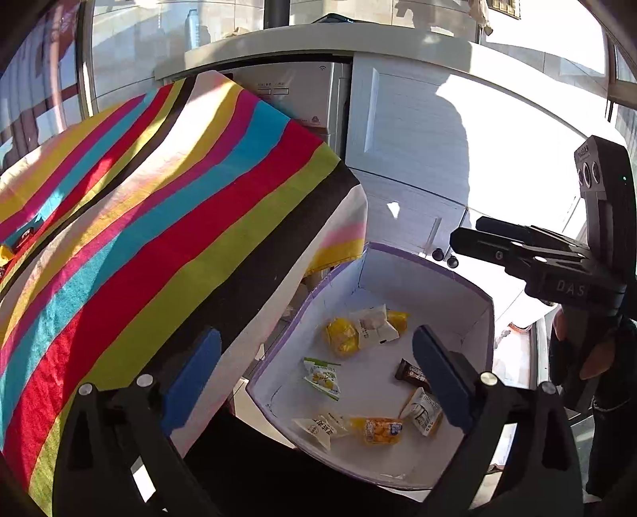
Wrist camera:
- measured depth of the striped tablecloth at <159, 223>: 9.2 inches
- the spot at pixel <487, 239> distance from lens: 5.0 inches
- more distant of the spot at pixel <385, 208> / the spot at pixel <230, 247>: the spot at pixel <385, 208>
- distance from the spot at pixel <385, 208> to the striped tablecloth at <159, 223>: 16.7 inches
